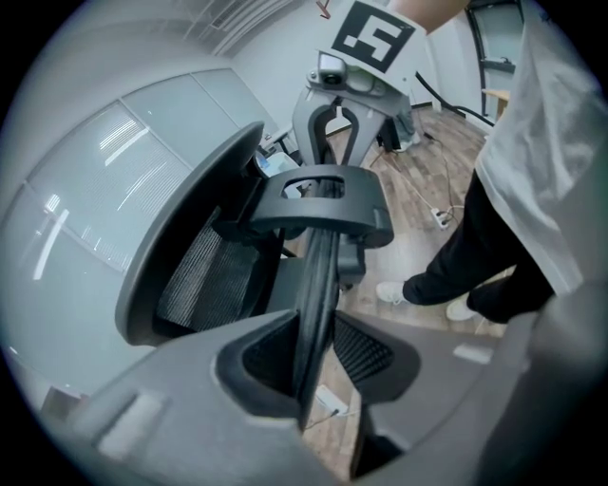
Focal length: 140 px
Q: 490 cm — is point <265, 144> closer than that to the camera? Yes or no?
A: yes
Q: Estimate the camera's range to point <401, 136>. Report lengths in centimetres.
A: about 151.3 cm
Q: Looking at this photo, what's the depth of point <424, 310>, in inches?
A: about 28.2 in
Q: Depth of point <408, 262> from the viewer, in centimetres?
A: about 93.2 cm
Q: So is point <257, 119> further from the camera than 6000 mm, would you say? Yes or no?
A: no
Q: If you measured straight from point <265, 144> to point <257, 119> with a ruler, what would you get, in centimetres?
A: about 88.8 cm
